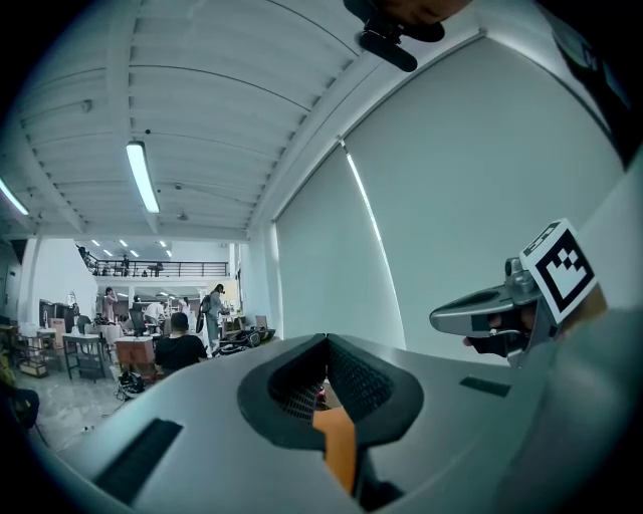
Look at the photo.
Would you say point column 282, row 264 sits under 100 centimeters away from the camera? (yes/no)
No.
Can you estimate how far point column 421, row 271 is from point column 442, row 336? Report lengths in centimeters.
39.5 centimeters.
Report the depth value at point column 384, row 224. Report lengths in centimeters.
96.6 centimeters.
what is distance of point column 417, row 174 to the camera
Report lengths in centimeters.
77.0 centimeters.
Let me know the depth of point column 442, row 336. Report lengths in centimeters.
66.3 centimeters.
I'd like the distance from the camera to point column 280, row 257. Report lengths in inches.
86.2 inches.
